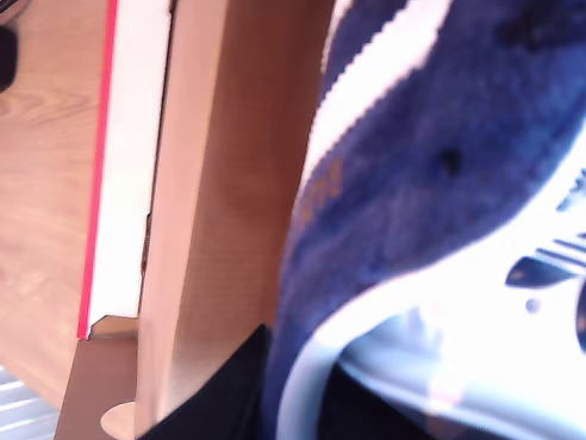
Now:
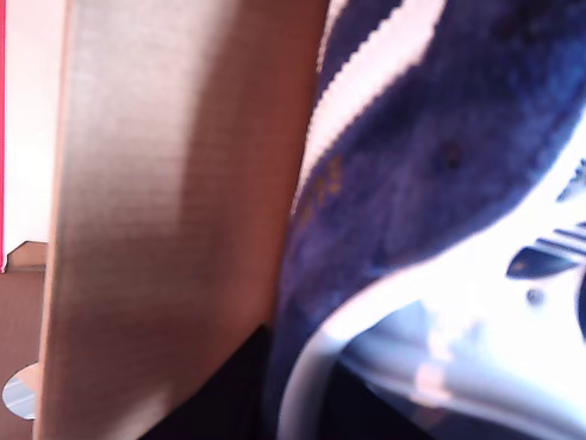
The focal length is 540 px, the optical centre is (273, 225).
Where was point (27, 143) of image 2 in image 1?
[114, 238]
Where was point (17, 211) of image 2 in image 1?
[101, 287]
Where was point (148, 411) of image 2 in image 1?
hidden
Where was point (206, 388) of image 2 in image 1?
on the gripper
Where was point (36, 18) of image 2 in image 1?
[126, 153]
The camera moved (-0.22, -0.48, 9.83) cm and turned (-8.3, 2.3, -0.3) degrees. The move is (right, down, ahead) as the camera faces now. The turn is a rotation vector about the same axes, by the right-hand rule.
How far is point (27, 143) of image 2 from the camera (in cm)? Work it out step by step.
In image 1: (114, 238)
Lens distortion: small
Without the rotation = (114, 238) rotated by (8.3, -2.3, 0.3) degrees = (89, 158)
Parallax in x = 89 - 27 = 62 px
Pixels from centre = 89 - 273 = -184 px
Depth = (focal length * move right - pixels from centre * move ahead) / parallax = (540 * (-0.22) - (-184) * 9.83) / 62 = (-118.8 - (-1808.72)) / 62 = 1689.92 / 62 = 27.3 cm
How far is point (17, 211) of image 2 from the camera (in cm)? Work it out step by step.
In image 1: (101, 287)
Lens distortion: small
Without the rotation = (101, 287) rotated by (8.3, -2.3, 0.3) degrees = (78, 208)
Parallax in x = 78 - 17 = 61 px
Pixels from centre = 78 - 273 = -195 px
Depth = (focal length * move right - pixels from centre * move ahead) / parallax = (540 * (-0.22) - (-195) * 9.83) / 61 = (-118.8 - (-1916.85)) / 61 = 1798.05 / 61 = 29.5 cm
